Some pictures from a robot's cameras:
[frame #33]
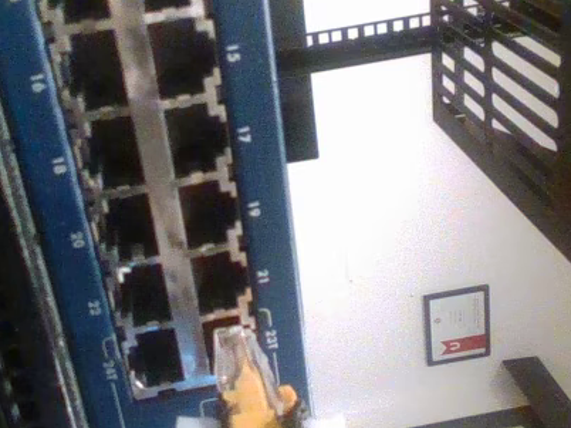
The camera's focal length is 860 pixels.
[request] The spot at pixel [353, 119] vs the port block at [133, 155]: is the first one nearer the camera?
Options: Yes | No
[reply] No
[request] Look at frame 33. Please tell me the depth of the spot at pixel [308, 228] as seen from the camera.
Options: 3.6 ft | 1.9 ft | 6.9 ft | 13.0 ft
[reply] 13.0 ft
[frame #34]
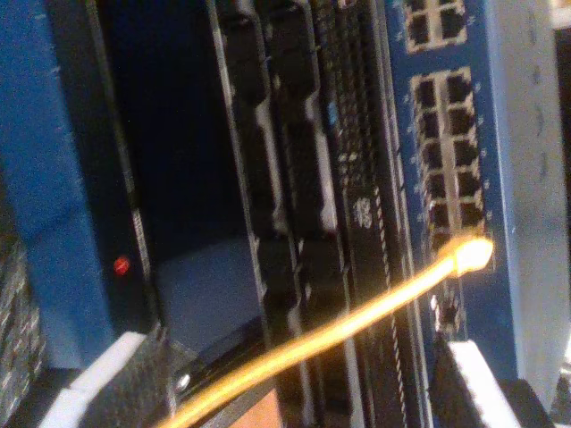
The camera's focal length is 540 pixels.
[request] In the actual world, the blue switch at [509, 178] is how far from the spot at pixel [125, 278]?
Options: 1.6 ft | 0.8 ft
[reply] 0.8 ft
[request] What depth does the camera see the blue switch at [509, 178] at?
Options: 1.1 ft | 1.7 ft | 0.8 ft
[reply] 0.8 ft
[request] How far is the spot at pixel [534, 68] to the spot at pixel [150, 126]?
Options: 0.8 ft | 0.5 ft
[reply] 0.8 ft
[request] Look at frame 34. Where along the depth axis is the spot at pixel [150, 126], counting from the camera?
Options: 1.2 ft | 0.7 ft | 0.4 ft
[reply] 1.2 ft
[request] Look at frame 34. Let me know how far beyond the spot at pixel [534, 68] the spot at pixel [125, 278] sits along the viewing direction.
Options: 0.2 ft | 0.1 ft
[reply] 0.2 ft
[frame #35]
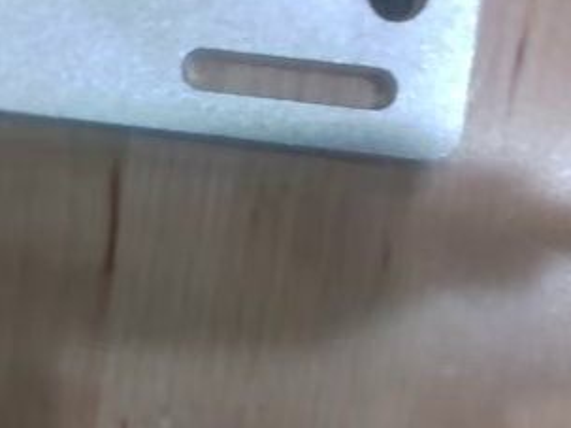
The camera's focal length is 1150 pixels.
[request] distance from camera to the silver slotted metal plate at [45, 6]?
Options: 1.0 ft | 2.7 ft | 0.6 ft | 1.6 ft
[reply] 0.6 ft
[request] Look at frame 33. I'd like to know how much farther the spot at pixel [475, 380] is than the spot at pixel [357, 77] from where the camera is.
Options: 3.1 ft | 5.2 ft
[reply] 3.1 ft
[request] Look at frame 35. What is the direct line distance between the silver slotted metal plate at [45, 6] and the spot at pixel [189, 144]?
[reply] 0.1 ft
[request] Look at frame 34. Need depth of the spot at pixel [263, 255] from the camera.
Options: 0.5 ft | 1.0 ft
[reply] 1.0 ft
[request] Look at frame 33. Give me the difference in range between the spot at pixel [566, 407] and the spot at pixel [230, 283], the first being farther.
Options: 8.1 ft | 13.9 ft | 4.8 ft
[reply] 13.9 ft
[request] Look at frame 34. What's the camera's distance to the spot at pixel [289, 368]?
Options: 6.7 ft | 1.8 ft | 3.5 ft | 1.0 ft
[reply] 1.0 ft
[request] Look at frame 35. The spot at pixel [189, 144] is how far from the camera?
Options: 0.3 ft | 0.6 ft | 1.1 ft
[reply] 0.6 ft
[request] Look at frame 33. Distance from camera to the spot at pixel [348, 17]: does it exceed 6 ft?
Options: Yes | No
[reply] Yes
